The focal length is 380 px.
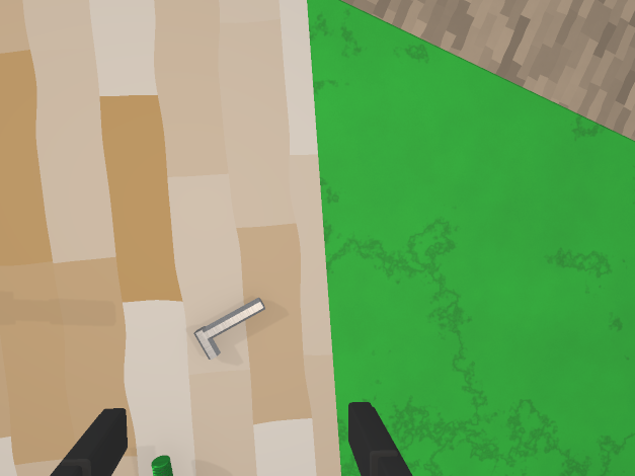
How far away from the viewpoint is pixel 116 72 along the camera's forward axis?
0.223 meters

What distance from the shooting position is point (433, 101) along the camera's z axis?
0.258 meters

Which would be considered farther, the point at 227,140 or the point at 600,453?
the point at 600,453

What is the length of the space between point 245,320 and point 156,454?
0.352 feet

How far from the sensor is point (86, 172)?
22.3 centimetres

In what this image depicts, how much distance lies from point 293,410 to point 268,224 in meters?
0.126

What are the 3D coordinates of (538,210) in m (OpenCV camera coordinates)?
(0.146, -0.019, 0.274)

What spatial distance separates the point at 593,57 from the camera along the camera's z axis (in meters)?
1.136

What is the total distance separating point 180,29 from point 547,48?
1.192 meters

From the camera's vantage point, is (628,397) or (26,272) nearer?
(26,272)

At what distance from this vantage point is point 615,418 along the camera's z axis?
0.956 ft

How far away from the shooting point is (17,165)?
0.707ft

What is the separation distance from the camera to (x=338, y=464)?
260 millimetres

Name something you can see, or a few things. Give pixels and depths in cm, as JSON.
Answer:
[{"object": "hex key", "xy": [225, 325], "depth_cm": 23.4}]

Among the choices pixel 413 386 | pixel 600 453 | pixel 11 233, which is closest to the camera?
pixel 11 233

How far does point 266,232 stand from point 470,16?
1.106m

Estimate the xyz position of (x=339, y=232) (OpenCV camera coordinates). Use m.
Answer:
(0.013, -0.004, 0.252)

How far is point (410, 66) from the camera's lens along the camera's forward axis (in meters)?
0.254
